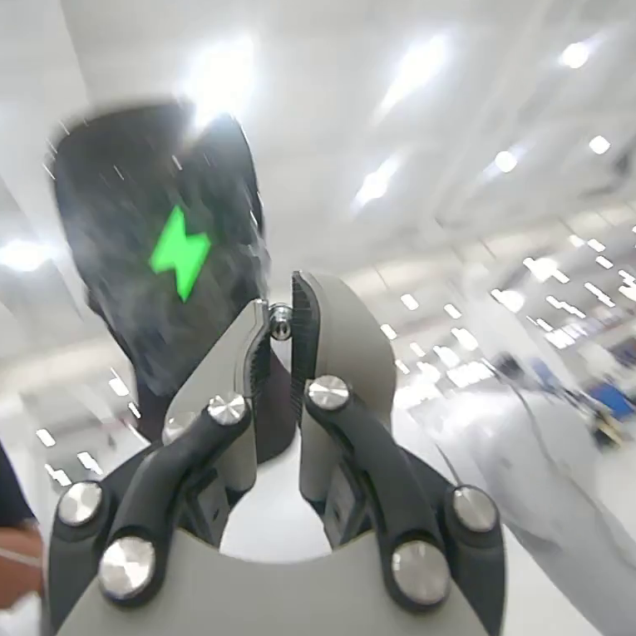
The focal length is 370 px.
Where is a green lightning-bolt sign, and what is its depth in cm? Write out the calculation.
Position in the image: (180, 252)
Endpoints: (157, 243), (203, 263)
Apparent size = √((203 − 157)² + (263 − 243)²) = 50 px
True size ≈ 3.7 cm
Distance from the camera = focal length × true size / apparent size = 370 × 3.7 / 50 = 27.4 cm
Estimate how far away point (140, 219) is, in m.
0.276
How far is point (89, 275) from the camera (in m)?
0.281
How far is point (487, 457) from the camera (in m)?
0.317
